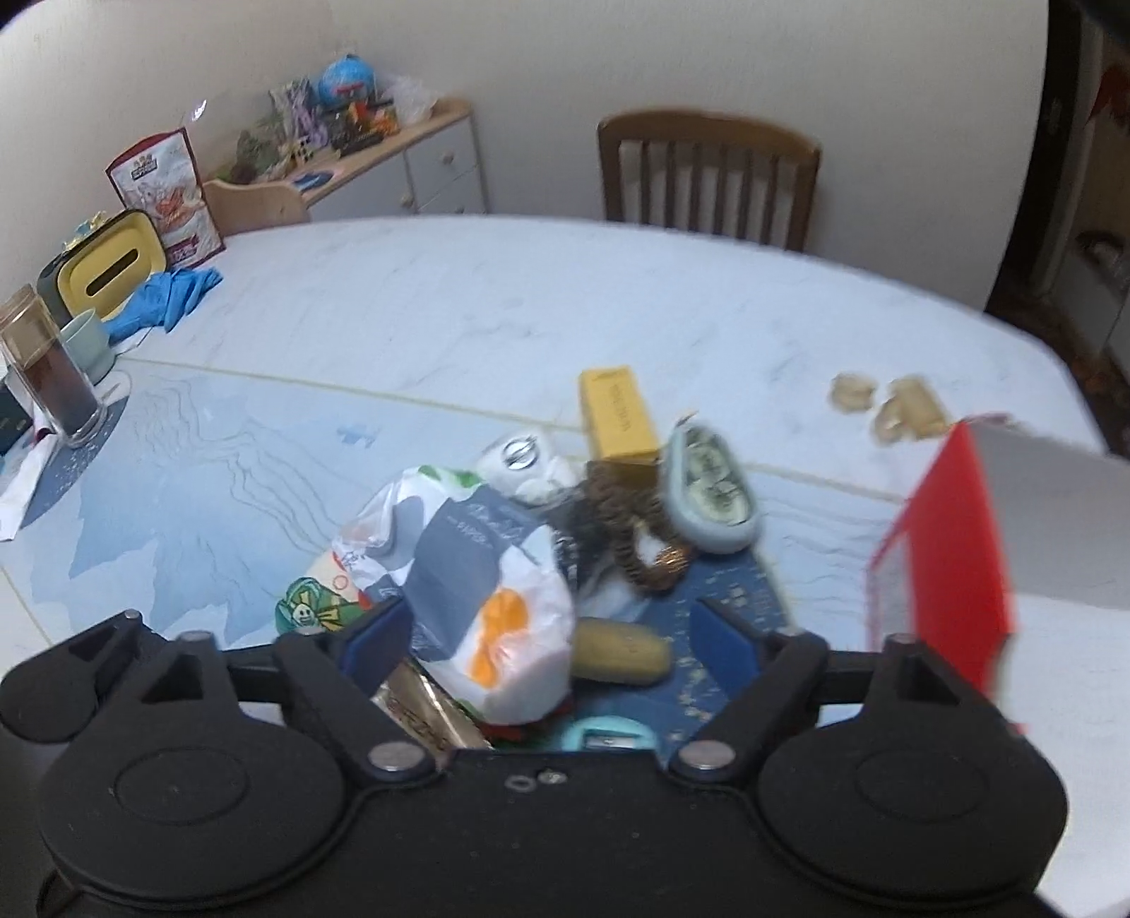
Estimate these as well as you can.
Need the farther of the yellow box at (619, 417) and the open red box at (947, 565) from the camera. the yellow box
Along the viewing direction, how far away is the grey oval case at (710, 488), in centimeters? 26.7cm
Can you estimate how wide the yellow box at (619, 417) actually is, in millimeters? 35mm
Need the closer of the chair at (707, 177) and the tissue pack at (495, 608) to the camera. the tissue pack
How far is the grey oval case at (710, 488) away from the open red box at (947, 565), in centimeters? 13.4cm
